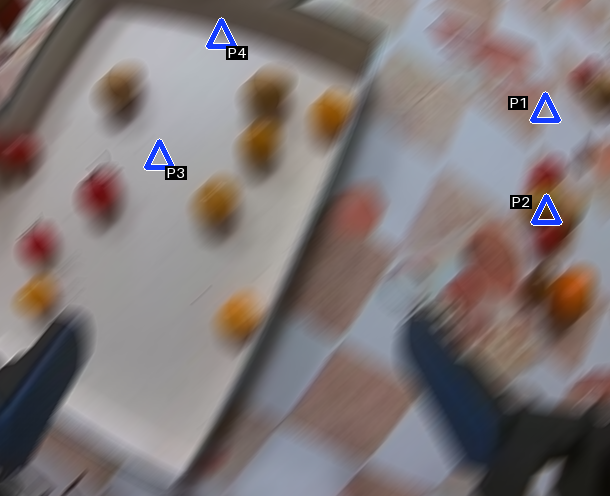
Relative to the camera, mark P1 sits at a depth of 246 mm.
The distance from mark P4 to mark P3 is 97 mm.
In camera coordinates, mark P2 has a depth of 223 mm.
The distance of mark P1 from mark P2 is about 92 mm.
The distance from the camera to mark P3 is 213 mm.
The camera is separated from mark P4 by 223 mm.
